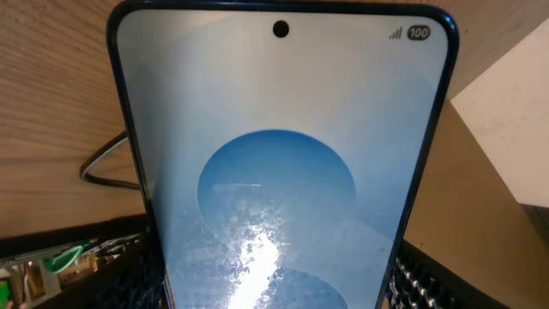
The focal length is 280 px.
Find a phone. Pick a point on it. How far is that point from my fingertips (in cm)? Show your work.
Where the fingertips would meet: pixel (273, 253), depth ≈ 9.5 cm
Phone: pixel (283, 93), depth ≈ 6.4 cm
Ahead = object depth − fingertip depth = 6.4 − 9.5 = -3.1 cm
Right of the fingertips ≈ 0.3 cm
Down from the fingertips ≈ -4.8 cm
Straight-line distance = √(ahead² + right² + down²) = √((-3.1)² + 0.3² + (-4.8)²) = 5.7 cm
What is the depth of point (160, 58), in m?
0.061
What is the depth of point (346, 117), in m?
0.066
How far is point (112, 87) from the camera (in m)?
0.149
